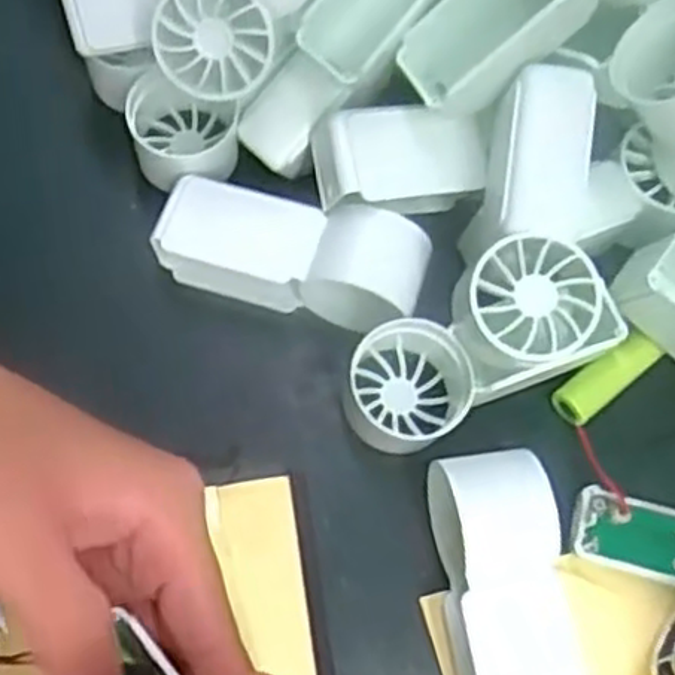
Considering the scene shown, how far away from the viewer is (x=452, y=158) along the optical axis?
1.080ft

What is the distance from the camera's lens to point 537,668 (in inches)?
11.67

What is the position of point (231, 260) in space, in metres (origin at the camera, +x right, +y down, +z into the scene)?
(-0.037, -0.027, 0.326)

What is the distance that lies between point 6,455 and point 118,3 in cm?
15.8

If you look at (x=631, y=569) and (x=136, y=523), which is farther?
(x=631, y=569)

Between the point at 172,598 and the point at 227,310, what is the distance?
0.116 meters

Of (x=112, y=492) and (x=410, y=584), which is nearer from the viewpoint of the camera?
(x=112, y=492)

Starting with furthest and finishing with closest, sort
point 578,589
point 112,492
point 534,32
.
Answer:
point 578,589 > point 534,32 > point 112,492

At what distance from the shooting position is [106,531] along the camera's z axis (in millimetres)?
260

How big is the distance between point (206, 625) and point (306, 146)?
0.552ft

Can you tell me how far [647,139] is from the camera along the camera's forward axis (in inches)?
13.58

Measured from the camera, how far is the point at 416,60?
31.4cm

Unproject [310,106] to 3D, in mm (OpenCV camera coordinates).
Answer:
(-10, -82, 335)

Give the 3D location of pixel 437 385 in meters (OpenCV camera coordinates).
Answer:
(0.035, 0.017, 0.340)

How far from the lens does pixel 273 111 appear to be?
33.9 centimetres

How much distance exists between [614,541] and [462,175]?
0.436 ft

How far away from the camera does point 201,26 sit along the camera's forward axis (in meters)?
0.292

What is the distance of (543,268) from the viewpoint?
292 millimetres

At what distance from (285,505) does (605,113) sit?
7.11 inches

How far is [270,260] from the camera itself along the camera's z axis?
323mm

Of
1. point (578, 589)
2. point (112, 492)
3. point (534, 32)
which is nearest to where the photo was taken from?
point (112, 492)

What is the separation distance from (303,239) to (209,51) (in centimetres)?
7.0

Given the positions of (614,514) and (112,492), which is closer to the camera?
(112,492)
